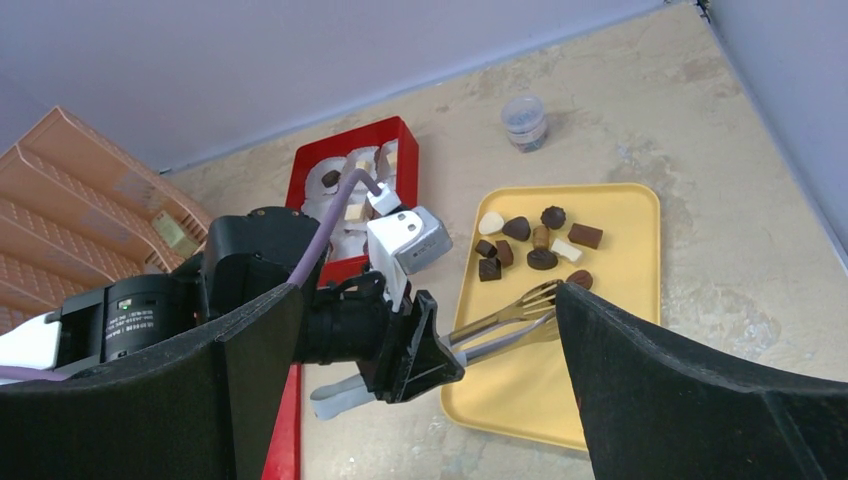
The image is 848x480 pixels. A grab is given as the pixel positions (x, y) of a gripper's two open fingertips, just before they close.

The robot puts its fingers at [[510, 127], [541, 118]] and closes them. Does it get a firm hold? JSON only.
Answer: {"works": false, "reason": "too_narrow"}

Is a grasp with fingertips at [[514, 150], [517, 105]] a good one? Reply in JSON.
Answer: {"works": true}

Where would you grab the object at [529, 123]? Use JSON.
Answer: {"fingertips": [[499, 134], [553, 115]]}

